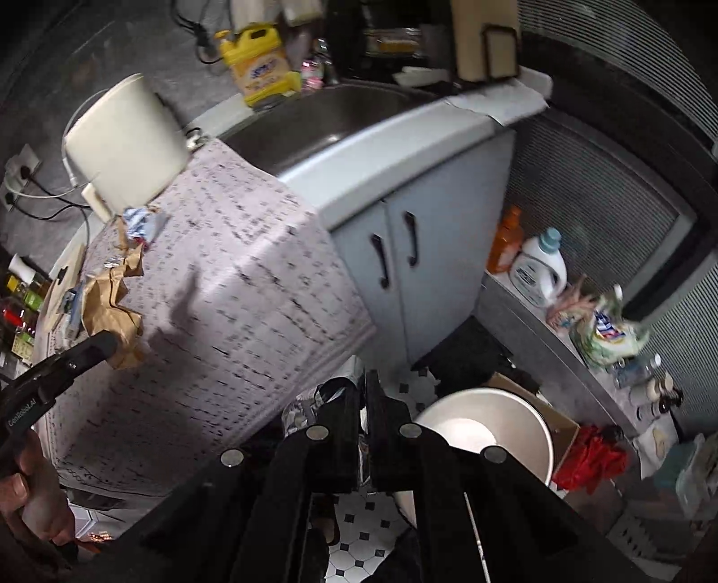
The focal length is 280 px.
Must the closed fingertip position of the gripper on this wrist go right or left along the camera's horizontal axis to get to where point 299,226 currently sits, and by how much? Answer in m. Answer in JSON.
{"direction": "left", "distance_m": 0.059}

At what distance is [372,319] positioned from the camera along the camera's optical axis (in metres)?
0.53

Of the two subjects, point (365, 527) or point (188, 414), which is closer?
point (188, 414)

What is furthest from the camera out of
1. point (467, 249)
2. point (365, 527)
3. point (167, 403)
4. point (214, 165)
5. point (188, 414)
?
point (365, 527)

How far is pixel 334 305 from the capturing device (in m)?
0.38

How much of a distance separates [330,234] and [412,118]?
0.22 m

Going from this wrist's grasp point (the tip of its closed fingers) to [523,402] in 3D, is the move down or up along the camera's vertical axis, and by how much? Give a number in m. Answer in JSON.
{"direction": "down", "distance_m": 0.100}

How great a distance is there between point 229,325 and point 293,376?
179 millimetres

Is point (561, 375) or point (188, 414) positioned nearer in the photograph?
point (188, 414)

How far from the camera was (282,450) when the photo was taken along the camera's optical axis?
0.07 meters

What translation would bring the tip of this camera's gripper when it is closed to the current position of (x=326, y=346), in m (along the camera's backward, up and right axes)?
(-0.306, -0.026, -0.054)

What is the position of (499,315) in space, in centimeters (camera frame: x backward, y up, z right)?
(-88.5, -2.8, 49.2)

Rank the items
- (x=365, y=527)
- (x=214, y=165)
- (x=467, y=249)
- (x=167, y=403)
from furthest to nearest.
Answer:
(x=365, y=527) → (x=467, y=249) → (x=214, y=165) → (x=167, y=403)

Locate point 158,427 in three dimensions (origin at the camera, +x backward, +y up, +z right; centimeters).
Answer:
(-29.8, -17.7, -29.5)

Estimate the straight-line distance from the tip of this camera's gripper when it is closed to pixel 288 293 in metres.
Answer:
0.20

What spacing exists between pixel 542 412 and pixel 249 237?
29.27 inches

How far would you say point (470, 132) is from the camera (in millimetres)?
303

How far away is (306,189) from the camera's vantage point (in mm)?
277

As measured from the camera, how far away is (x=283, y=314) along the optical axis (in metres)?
0.33

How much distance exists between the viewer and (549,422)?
1.869 ft

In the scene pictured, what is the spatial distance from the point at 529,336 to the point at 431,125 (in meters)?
0.76

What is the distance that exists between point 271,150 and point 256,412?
553mm

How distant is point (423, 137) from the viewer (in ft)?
0.96

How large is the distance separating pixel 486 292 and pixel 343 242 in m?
0.70

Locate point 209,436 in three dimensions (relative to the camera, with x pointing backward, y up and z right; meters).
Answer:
(-0.383, -0.220, -0.254)

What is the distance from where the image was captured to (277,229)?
0.839 feet

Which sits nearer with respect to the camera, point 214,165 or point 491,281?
point 214,165
